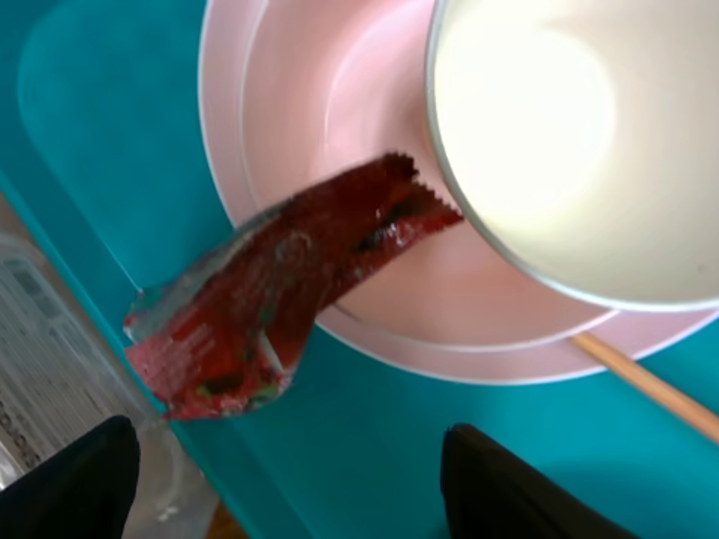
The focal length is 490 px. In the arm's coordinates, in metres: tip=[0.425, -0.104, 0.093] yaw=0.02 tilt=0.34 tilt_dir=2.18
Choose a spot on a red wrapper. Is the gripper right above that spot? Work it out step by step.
Red wrapper: at (219, 328)
Going straight down, the gripper lands at: (329, 339)
Offset right in the image ≈ -0.028 m
Offset up in the image ≈ 0.010 m
Image right, in the arm's axes = (cos(yaw), sin(yaw)) = (cos(0.02), sin(0.02)) = (1.000, 0.020)
Image up, in the arm's axes = (-sin(yaw), cos(yaw)) = (-0.020, 1.000)
Move = offset right · image right + offset up · image up = -0.028 · (1.000, 0.020) + 0.010 · (-0.020, 1.000) = (-0.028, 0.009) m
New position = tip + move = (0.425, -0.104) + (-0.028, 0.009) = (0.397, -0.095) m
Distance to move = √((-0.028)² + 0.009²) = 0.029 m
Lined up (within 0.02 m)? 0.029 ≥ 0.02, so no
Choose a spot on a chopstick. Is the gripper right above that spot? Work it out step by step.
Chopstick: at (658, 390)
Going straight down, the gripper lands at: (329, 339)
Offset right in the image ≈ 0.097 m
Offset up in the image ≈ -0.008 m
Image right, in the arm's axes = (cos(yaw), sin(yaw)) = (cos(0.02), sin(0.02)) = (1.000, 0.020)
Image up, in the arm's axes = (-sin(yaw), cos(yaw)) = (-0.020, 1.000)
Move = offset right · image right + offset up · image up = 0.097 · (1.000, 0.020) + (-0.008) · (-0.020, 1.000) = (0.097, -0.006) m
New position = tip + move = (0.425, -0.104) + (0.097, -0.006) = (0.522, -0.110) m
Distance to move = √(0.097² + (-0.006)²) = 0.097 m
Lined up (within 0.02 m)? 0.097 ≥ 0.02, so no
